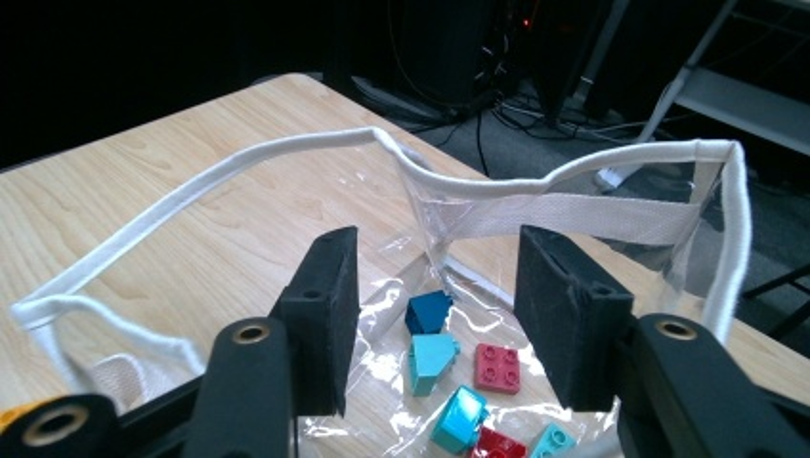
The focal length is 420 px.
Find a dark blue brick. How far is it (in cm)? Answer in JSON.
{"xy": [428, 310], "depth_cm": 30.8}
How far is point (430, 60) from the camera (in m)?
1.53
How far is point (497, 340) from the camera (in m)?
0.33
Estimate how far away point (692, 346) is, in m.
0.06
